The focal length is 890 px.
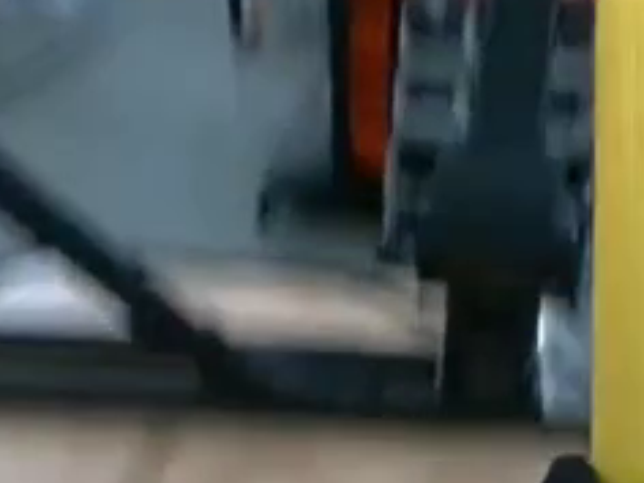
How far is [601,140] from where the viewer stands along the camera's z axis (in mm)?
93

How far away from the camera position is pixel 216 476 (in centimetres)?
49.0

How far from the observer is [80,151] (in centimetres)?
321.2

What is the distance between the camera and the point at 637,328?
9.1 cm

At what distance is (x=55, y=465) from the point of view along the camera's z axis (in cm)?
50.7

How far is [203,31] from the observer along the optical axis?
181.95 inches

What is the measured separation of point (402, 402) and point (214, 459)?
108 millimetres

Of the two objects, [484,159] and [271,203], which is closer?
[484,159]

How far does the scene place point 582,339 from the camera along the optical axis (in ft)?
1.750

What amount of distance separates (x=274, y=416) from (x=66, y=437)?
11.3cm

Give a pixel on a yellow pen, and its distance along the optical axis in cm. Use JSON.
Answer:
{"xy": [637, 260], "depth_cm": 9.0}

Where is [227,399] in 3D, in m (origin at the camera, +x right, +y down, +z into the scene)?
(-0.052, 0.092, 0.529)

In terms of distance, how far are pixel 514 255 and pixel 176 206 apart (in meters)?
2.397

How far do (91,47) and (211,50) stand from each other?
0.507 meters

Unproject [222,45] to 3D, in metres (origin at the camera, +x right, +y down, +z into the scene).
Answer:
(-0.419, -0.893, 4.421)

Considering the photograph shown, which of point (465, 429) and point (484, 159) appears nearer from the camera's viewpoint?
point (484, 159)

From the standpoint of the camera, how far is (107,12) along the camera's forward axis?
195.09 inches
